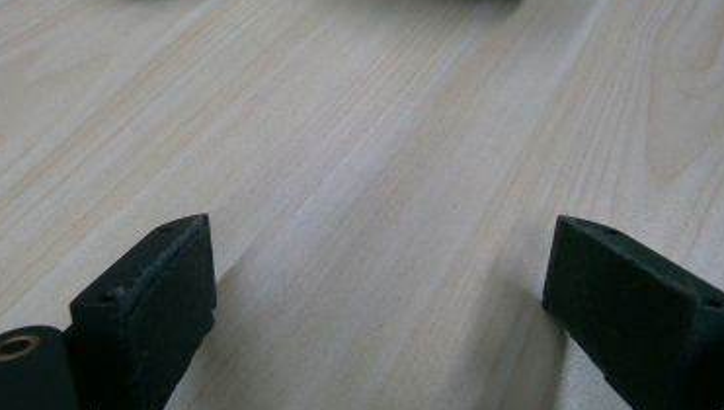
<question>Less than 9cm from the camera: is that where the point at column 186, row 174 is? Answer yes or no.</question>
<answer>no</answer>
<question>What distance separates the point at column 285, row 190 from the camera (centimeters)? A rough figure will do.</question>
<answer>12cm</answer>
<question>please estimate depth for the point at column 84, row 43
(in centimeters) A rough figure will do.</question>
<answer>14cm</answer>
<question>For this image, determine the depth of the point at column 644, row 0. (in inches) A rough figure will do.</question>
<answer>6in</answer>
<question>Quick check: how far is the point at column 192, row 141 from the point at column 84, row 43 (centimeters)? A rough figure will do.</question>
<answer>6cm</answer>
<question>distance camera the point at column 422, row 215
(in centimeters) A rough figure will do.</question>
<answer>11cm</answer>
